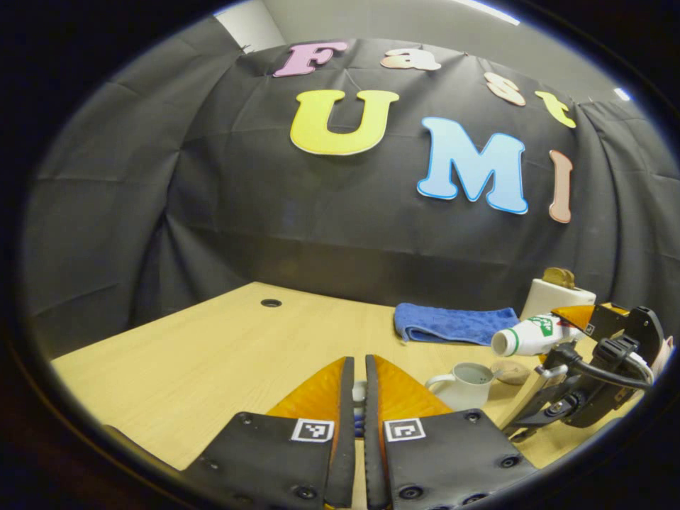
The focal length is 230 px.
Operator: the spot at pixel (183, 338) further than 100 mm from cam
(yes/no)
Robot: Yes.
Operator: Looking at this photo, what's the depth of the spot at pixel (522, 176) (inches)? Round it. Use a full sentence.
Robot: In this image, the depth of the spot at pixel (522, 176) is roughly 22 in.
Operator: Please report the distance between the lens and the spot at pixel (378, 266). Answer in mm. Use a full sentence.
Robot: The range from the camera to the spot at pixel (378, 266) is 680 mm.
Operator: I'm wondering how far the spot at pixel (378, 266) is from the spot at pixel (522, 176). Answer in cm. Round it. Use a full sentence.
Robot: The distance from the spot at pixel (522, 176) to the spot at pixel (378, 266) is 64 cm.
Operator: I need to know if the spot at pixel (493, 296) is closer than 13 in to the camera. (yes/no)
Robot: No.
